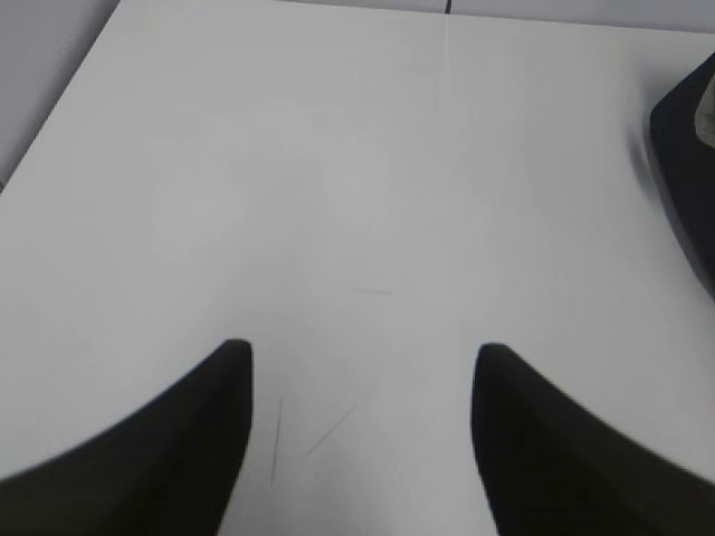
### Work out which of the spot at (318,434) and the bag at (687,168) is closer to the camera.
spot at (318,434)

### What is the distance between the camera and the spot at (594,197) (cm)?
40.2

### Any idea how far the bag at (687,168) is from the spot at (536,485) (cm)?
37.1

